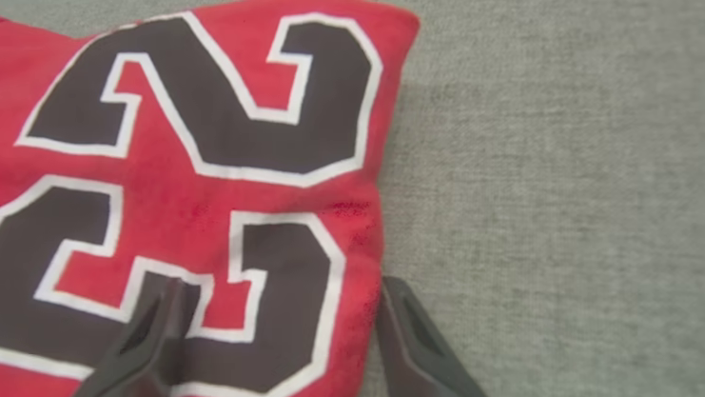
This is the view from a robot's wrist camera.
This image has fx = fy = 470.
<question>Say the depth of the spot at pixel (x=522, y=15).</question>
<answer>15.4 centimetres</answer>
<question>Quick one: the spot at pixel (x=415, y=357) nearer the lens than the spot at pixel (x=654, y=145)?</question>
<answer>Yes</answer>
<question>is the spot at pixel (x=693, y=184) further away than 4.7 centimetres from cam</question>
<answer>Yes</answer>
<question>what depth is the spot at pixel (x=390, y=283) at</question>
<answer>9.9 centimetres</answer>
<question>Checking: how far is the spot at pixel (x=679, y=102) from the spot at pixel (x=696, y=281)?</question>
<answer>4.7 centimetres</answer>
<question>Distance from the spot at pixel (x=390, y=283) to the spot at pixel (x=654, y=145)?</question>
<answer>6.7 centimetres</answer>
